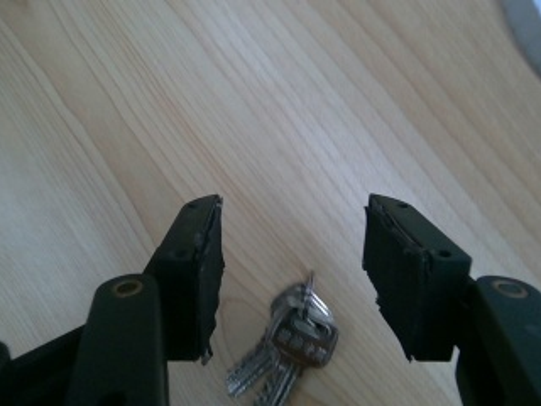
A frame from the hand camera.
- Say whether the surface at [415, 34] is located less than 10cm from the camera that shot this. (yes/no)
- No
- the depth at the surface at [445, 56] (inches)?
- 6.6in
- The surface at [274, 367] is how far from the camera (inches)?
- 5.8in
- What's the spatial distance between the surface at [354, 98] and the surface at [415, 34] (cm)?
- 4.2cm
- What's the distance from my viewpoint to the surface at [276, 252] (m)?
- 0.158m
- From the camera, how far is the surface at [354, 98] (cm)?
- 16.5cm
